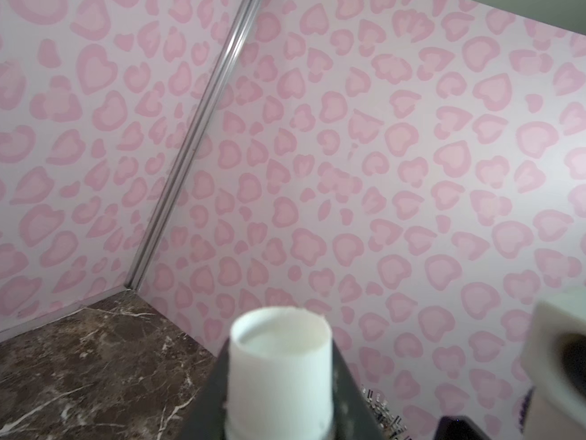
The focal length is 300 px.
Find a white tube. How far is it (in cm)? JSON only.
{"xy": [281, 363], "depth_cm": 5.9}
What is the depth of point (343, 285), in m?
0.701
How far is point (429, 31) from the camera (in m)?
0.668
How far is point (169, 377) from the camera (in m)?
0.592
